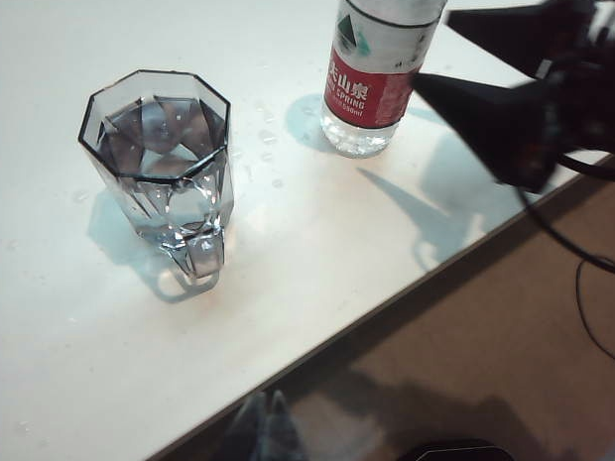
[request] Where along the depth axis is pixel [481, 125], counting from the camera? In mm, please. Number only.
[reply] 275
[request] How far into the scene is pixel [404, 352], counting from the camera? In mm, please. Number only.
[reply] 1138
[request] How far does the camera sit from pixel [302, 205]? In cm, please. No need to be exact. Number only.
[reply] 35
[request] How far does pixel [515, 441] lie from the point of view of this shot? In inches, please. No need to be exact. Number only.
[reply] 42
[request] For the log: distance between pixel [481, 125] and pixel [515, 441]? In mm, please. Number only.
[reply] 1036
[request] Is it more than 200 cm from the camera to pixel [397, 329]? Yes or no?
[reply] No.
